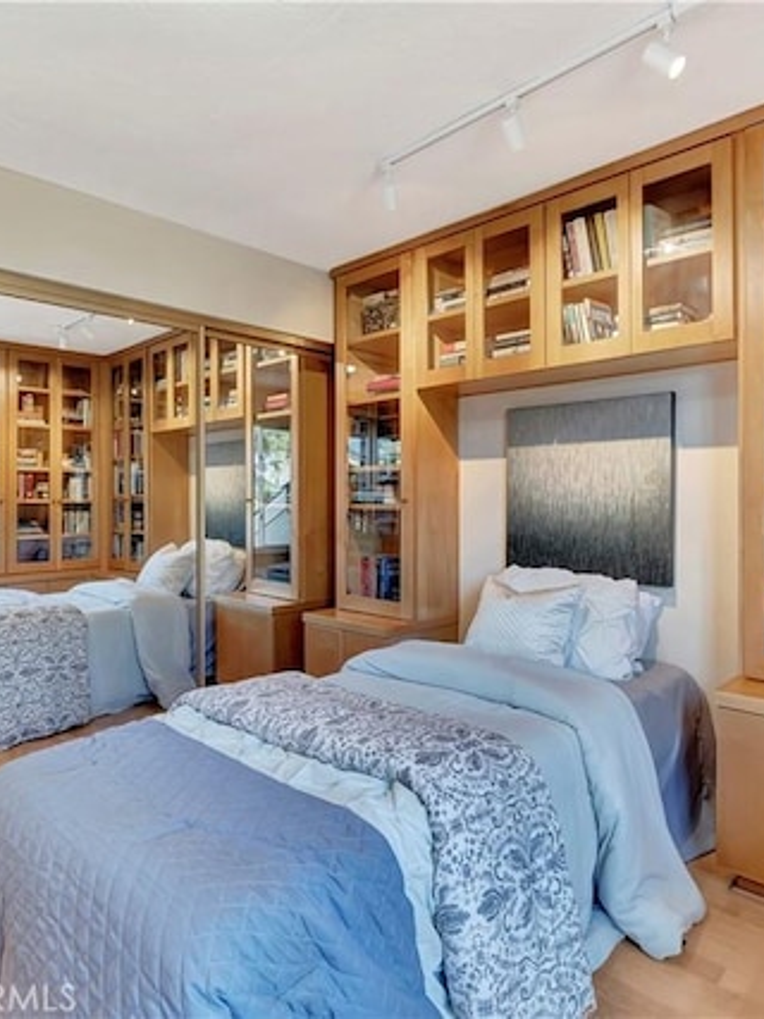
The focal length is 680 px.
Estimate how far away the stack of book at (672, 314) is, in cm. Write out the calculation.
Edges: (645, 324), (699, 315)
Physical size ≈ 19.9 cm
Size in the image = √((699 − 645)² + (324 − 315)²) = 55 px
Depth = focal length × physical size / size in the image = 680 × 19.9 / 55 = 246.0 cm
